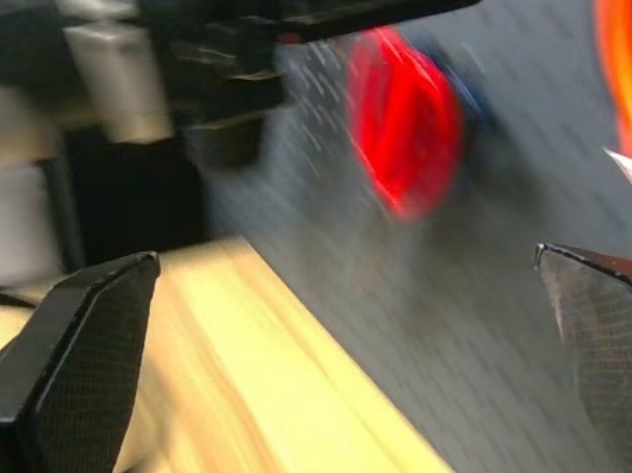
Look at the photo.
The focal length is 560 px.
Hey, which is nearer the camera, the spot at (296,178) or the spot at (423,0)?
[A] the spot at (423,0)
[B] the spot at (296,178)
A
The spot at (195,125) vs the spot at (397,319): is the first one nearer the camera?
[A] Yes
[B] No
A
Determine whether the spot at (526,121) is positioned at a distance of less than 180 millimeters from the camera.
[A] Yes
[B] No
B
What is the depth value of the spot at (338,288)?
[A] 1742 millimeters
[B] 464 millimeters
[C] 899 millimeters
B
How far does the camera sit from the spot at (503,311)?
[A] 147 millimeters
[B] 300 millimeters
B
